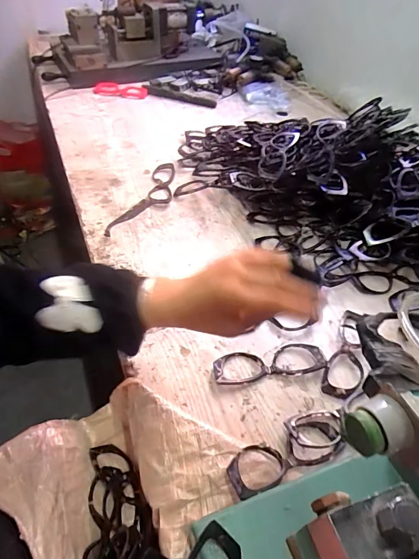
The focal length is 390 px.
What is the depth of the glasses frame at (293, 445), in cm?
41.9
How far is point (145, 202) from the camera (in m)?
0.773
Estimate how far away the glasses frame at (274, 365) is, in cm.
52.0
